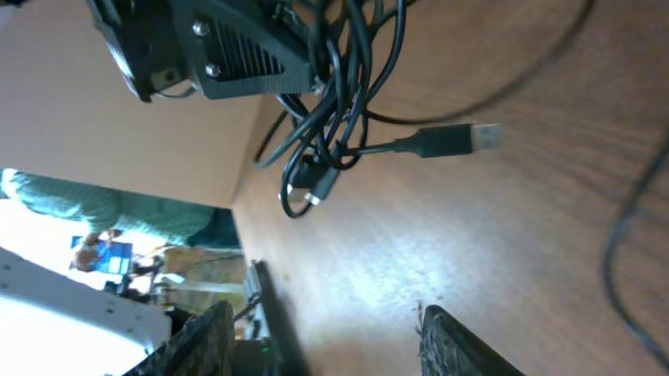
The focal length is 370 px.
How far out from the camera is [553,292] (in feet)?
0.666

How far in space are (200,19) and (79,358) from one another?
0.352 m

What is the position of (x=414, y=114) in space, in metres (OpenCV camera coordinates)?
(0.074, -0.069, 0.346)

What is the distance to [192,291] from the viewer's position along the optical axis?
7.670 feet

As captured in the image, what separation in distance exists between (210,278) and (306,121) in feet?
8.002

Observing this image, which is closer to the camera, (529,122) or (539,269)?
(539,269)

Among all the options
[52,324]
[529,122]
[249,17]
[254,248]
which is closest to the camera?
[249,17]

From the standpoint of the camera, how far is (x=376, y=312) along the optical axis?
0.337m

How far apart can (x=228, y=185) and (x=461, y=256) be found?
75.4 cm

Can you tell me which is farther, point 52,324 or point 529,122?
point 52,324

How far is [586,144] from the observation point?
20.3 centimetres

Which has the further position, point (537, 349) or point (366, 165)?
point (366, 165)

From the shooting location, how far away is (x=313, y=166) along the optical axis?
17.3 centimetres

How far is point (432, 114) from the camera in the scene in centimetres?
32.4

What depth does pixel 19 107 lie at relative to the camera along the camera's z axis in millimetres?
707

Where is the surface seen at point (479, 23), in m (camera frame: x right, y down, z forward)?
(0.116, -0.132, 0.295)

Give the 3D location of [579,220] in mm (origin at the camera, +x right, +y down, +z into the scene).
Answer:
(131, 17, 198)

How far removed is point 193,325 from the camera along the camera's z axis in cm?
7.7

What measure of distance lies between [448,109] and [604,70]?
0.384 ft

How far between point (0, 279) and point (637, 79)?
463 millimetres

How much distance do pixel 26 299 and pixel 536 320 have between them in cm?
38.5

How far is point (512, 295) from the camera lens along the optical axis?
0.224 meters

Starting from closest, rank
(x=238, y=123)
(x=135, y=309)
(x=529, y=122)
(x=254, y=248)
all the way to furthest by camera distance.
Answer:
(x=529, y=122), (x=135, y=309), (x=254, y=248), (x=238, y=123)
